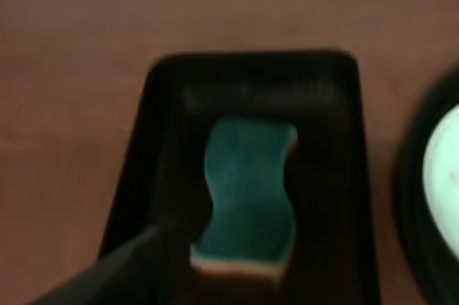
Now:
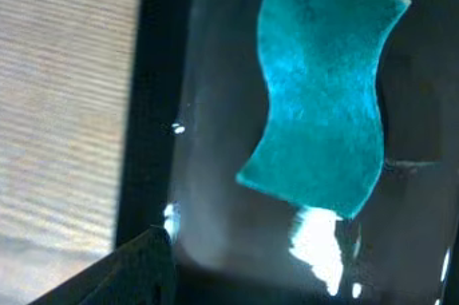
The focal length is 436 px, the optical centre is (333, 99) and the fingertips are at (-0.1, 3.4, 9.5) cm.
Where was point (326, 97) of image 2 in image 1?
[251, 190]
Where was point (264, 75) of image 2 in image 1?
[209, 189]
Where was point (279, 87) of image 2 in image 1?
[220, 189]
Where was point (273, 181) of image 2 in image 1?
[219, 248]
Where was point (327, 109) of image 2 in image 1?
[253, 195]
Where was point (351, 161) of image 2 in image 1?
[273, 224]
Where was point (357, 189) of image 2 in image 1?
[281, 241]
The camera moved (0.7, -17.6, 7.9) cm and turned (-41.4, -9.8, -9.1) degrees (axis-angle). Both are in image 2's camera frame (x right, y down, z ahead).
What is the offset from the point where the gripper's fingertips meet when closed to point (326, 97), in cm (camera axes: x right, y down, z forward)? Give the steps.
Same point in image 1: (251, 190)
Lens distortion: small
Corrected for the turn = (251, 190) rotated by (41.4, 9.8, 9.1) degrees = (337, -157)
Shift in y = -157 − 97 = -254 px
Pixels from centre = -157 − 99 = -256 px
Depth = (focal length × move down − pixels from centre × move ahead) / shift = (436 × (-17.6) − (-256) × 7.9) / (-254) = (-7673.6 − (-2022.4)) / (-254) = -5651.2 / (-254) = 22.2 cm
Right of the camera = (x − centre x) × depth / focal length = (326 − 333) × 22.2 / 436 = -0.4 cm
Down from the camera = (y − centre y) × depth / focal length = (97 − 99) × 22.2 / 436 = -0.1 cm
From the fingertips = (right, down, depth) − fingertips = (-0.4, -0.1, 22.2) − (-0.1, 3.4, 9.5) = (-0.3, -3.5, 12.7) cm
Between the fingers? no
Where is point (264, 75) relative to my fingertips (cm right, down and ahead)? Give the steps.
Same point in image 1: (209, 189)
Lens distortion: small
Corrected for the turn = (209, 189) rotated by (41.4, 9.8, 9.1) degrees = (292, -165)
Shift in y = -165 − 75 = -240 px
Pixels from centre = -165 − 99 = -264 px
Depth = (focal length × move down − pixels from centre × move ahead) / shift = (436 × (-17.6) − (-264) × 7.9) / (-240) = (-7673.6 − (-2085.6)) / (-240) = -5588 / (-240) = 23.3 cm
Right of the camera = (x − centre x) × depth / focal length = (264 − 333) × 23.3 / 436 = -3.7 cm
Down from the camera = (y − centre y) × depth / focal length = (75 − 99) × 23.3 / 436 = -1.3 cm
From the fingertips = (right, down, depth) − fingertips = (-3.7, -1.3, 23.3) − (-0.1, 3.4, 9.5) = (-3.6, -4.7, 13.8) cm
Between the fingers? no
